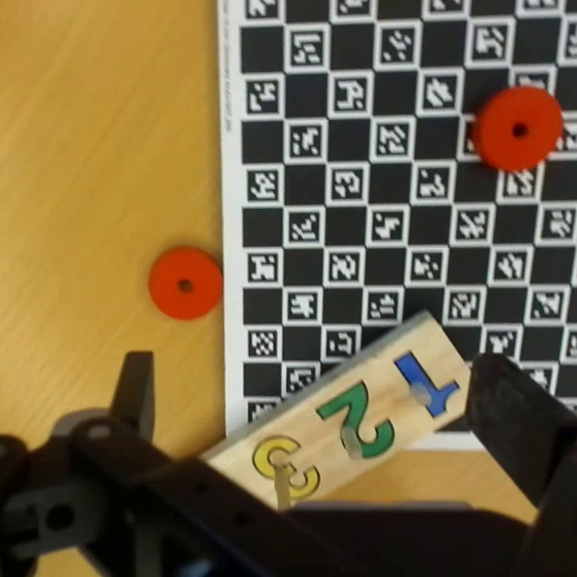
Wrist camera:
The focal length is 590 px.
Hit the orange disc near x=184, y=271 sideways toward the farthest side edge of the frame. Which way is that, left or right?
right
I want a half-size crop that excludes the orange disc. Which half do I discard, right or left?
left
